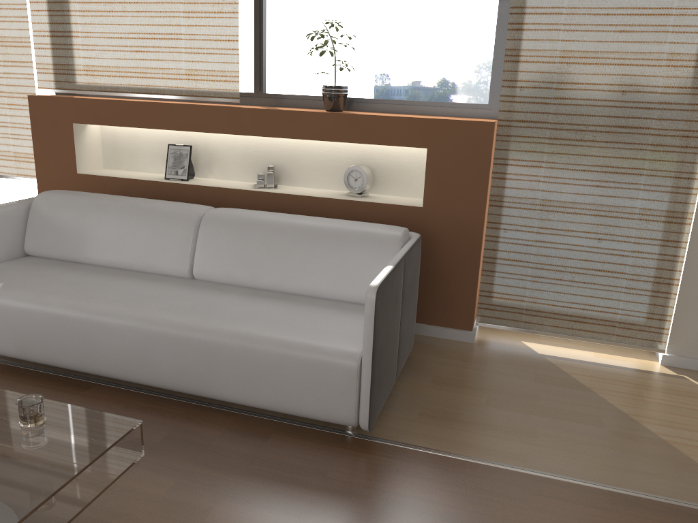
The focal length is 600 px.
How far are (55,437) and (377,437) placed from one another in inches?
46.4

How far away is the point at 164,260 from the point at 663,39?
8.61ft

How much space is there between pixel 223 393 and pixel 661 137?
236 cm

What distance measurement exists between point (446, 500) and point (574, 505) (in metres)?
0.44

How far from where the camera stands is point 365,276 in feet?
9.19

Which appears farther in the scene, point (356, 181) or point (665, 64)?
point (356, 181)

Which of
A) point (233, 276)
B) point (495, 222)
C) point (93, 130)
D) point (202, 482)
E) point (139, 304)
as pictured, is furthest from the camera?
point (93, 130)

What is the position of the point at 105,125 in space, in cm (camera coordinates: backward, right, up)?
(-372, -149, 84)

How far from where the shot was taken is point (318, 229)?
2.90m

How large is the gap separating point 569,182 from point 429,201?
28.1 inches

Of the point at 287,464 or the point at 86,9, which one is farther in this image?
the point at 86,9

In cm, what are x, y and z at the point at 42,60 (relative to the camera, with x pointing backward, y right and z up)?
(-382, -194, 127)

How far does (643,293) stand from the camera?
3121 millimetres

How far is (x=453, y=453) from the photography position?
2335mm

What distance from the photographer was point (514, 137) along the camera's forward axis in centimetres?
311

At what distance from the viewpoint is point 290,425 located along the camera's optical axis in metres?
2.48

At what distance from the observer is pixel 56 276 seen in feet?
9.84

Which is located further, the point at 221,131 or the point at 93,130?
the point at 93,130

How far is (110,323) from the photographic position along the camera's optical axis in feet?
8.43

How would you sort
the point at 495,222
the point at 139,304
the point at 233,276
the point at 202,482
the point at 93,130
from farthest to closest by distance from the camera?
1. the point at 93,130
2. the point at 495,222
3. the point at 233,276
4. the point at 139,304
5. the point at 202,482

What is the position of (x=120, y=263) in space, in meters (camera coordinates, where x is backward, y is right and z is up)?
(-3.17, -1.20, -0.01)

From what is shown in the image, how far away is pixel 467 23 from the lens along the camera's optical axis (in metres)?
3.28

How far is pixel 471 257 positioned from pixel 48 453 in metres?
2.22
